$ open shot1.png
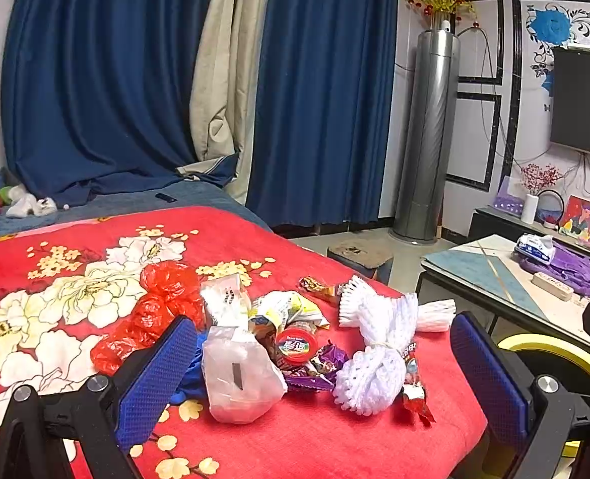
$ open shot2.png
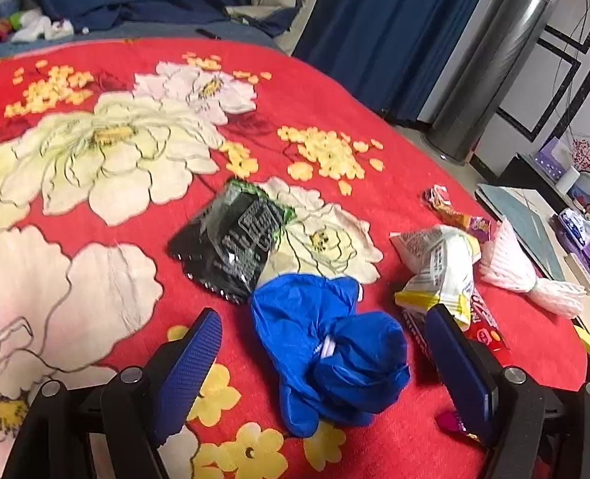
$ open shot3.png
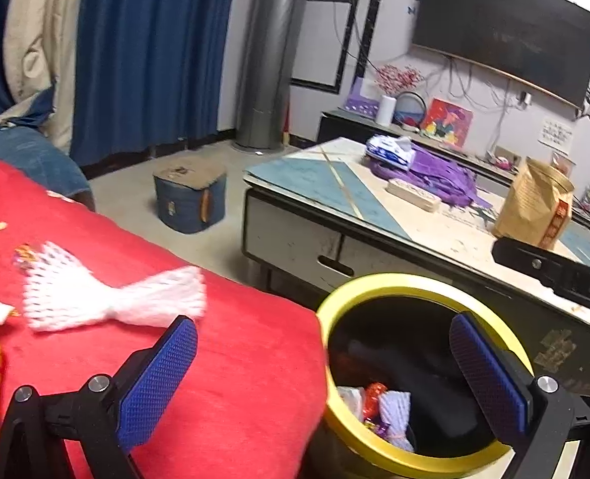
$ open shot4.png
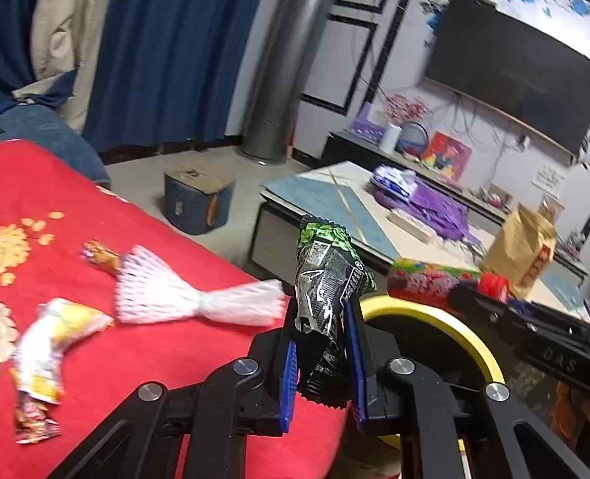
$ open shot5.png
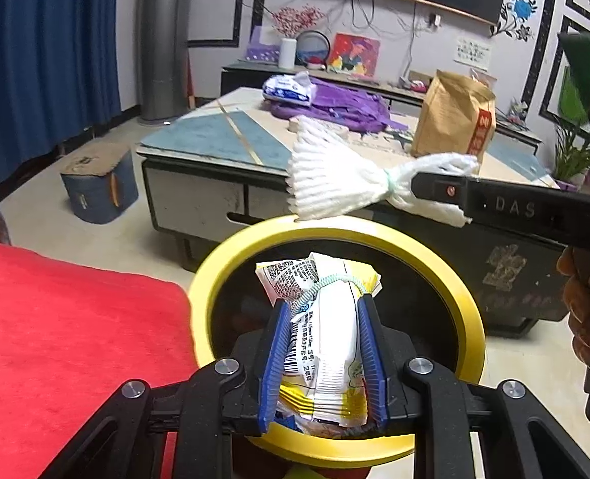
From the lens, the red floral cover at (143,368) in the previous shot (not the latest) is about 0.20 m away.
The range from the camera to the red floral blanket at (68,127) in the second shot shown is 0.19 m.
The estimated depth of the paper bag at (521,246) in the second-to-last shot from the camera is 0.71 m.
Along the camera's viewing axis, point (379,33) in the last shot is 1.61 m out.
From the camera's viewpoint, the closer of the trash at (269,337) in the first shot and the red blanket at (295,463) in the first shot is the red blanket.
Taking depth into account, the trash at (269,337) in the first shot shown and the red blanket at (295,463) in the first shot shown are 0.11 m apart.
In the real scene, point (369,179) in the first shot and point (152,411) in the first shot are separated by 2.39 m, point to point.
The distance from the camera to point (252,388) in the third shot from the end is 0.17 m.
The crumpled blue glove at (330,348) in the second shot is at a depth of 0.12 m.
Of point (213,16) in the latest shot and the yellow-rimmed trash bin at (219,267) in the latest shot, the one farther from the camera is point (213,16) in the latest shot.
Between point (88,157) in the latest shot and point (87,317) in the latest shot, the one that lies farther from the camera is point (88,157) in the latest shot.
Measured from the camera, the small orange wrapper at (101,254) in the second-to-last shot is 0.27 m away.
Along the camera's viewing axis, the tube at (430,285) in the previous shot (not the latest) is 0.21 m out.
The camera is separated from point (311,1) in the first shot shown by 1.62 m.
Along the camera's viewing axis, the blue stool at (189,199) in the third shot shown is 1.21 m out.
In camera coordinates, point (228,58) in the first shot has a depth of 1.53 m.
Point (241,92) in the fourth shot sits 2.24 m from the camera.
